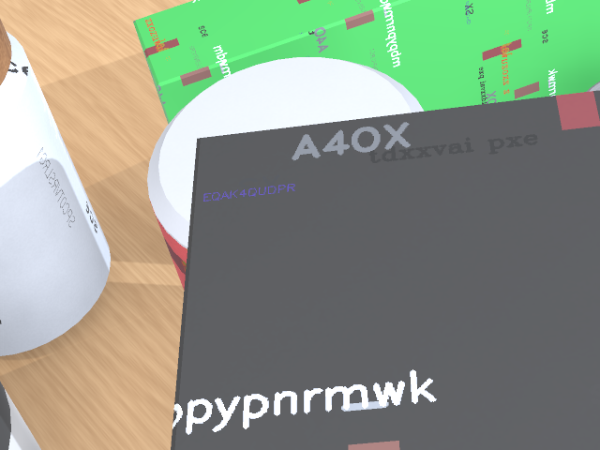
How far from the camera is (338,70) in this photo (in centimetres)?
33.8

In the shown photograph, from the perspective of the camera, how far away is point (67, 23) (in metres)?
0.555

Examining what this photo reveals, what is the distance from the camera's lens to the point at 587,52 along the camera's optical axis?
1.408 feet

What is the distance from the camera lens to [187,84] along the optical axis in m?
0.386

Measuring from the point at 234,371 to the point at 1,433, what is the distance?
0.205 metres

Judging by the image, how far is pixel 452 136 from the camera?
0.193 metres

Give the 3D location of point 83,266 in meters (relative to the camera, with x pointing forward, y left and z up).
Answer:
(0.426, 0.072, -0.014)

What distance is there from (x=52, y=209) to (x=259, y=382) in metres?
0.246

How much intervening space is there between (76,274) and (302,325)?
26.1 centimetres

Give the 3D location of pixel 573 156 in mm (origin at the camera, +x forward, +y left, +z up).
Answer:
(186, -40, 10)

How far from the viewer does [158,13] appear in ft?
1.332

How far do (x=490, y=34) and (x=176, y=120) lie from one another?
0.407ft

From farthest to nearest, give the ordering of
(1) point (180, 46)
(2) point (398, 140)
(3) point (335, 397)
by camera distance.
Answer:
(1) point (180, 46), (2) point (398, 140), (3) point (335, 397)

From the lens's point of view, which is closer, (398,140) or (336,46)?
(398,140)

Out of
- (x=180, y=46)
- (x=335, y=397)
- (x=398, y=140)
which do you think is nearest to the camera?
(x=335, y=397)

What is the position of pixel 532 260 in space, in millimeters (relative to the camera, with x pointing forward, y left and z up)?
(174, -32, -5)

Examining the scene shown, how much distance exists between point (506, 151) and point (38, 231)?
24.0cm

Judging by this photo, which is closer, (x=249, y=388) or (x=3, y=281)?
(x=249, y=388)

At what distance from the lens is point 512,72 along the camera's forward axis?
1.395 ft

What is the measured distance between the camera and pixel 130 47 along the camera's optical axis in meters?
0.536

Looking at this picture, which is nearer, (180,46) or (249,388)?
(249,388)

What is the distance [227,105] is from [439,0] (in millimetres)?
92

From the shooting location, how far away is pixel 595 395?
0.521ft
